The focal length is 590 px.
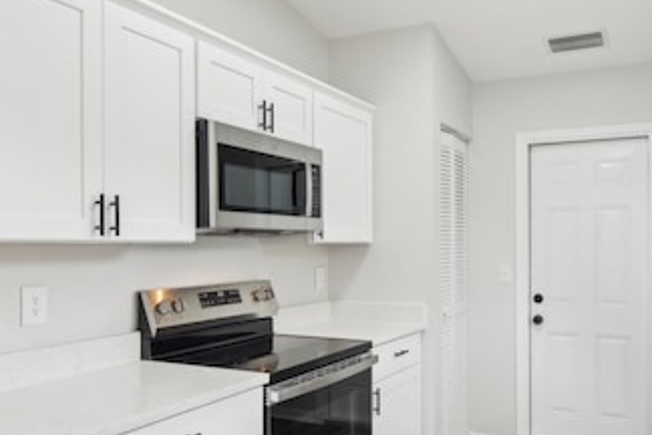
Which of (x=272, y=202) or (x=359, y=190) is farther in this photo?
(x=359, y=190)

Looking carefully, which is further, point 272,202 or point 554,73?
point 554,73

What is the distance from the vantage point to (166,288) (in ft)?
8.39

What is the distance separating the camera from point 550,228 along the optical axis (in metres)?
3.79

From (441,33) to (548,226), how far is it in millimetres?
1407

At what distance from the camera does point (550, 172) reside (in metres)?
3.82

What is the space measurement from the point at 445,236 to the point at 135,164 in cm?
205

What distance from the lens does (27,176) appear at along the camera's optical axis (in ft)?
6.03

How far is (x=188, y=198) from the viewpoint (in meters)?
2.35

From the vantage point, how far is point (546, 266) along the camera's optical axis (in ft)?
12.4

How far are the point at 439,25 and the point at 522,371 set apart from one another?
7.38 feet

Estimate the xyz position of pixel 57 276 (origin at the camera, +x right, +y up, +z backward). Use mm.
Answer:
(-907, -214, -2190)

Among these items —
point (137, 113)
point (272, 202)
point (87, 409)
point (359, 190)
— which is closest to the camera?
point (87, 409)

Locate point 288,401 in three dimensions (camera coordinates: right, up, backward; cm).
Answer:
(-13, -69, -221)

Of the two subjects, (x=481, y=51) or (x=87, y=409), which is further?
(x=481, y=51)

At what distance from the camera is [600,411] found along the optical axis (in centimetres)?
355

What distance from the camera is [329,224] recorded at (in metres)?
3.16

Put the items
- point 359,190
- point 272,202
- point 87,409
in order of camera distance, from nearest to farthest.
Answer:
point 87,409
point 272,202
point 359,190

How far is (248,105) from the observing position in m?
2.66

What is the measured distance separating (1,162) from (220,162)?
81cm

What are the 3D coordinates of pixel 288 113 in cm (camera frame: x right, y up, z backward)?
(-16, 48, -289)

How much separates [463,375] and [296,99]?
2186 millimetres

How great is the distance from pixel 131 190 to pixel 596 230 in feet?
9.26
